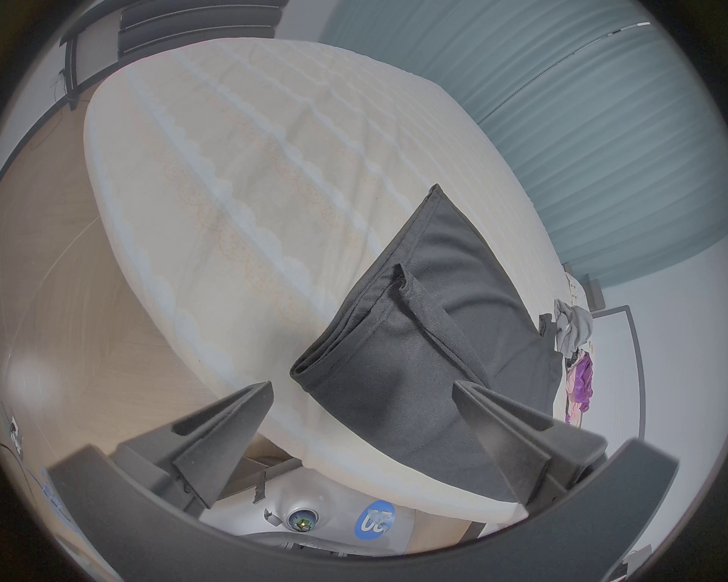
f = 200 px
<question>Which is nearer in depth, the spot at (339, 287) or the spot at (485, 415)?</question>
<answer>spot at (485, 415)</answer>
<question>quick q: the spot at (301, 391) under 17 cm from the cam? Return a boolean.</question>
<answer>True</answer>
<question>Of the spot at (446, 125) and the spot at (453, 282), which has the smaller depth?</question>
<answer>spot at (453, 282)</answer>
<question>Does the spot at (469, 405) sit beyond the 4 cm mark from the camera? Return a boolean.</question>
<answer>True</answer>
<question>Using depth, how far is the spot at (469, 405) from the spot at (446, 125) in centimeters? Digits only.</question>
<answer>65.2</answer>
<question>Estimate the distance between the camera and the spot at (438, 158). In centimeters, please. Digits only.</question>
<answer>30.3</answer>
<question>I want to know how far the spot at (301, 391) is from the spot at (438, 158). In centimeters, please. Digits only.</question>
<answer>39.9</answer>
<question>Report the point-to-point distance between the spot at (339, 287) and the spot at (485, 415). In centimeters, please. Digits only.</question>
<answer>11.9</answer>
